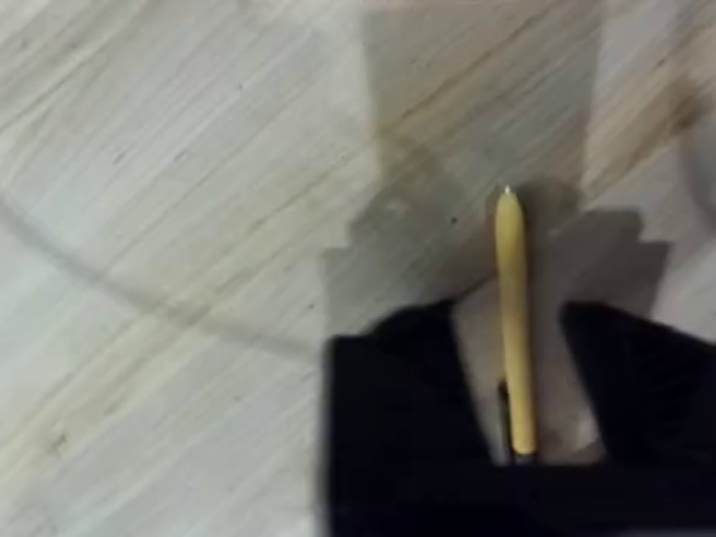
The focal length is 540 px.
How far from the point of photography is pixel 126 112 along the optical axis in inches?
6.81

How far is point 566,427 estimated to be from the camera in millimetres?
231

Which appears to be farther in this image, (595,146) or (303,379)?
(303,379)

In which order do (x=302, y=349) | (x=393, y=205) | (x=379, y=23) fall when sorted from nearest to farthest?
(x=379, y=23), (x=393, y=205), (x=302, y=349)

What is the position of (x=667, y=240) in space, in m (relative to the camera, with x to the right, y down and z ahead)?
(0.114, -0.010, 0.195)

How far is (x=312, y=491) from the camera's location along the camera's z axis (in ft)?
0.792

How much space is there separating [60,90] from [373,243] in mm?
108

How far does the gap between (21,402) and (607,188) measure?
23.4 centimetres

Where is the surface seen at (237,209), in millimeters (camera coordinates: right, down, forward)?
(-41, -20, 187)

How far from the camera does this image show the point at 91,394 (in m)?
0.216

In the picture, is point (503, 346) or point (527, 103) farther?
point (503, 346)

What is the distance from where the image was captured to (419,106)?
17.4 cm

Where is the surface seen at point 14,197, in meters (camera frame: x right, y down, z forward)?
(-0.112, -0.023, 0.183)

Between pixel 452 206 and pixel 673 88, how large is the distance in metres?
0.080

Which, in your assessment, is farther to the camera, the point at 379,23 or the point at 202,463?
the point at 202,463

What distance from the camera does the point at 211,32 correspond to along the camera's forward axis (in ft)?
0.537

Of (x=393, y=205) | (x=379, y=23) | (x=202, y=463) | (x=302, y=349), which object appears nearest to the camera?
(x=379, y=23)

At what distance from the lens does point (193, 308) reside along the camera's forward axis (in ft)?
0.661

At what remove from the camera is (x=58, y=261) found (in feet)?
0.632

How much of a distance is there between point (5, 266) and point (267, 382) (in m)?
0.100

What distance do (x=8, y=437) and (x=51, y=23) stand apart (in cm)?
16.1

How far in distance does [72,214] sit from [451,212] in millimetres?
128

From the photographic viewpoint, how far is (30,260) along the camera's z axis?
19.2cm
